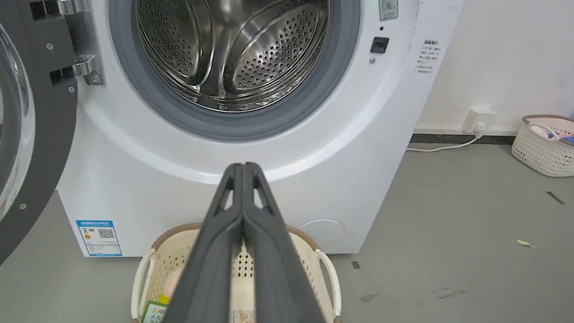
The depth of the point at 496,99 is 117 cm.
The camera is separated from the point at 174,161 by 47 cm.
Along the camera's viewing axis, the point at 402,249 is 76 cm out.
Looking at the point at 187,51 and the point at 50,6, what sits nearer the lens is the point at 50,6.
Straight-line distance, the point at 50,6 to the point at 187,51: 45 cm.
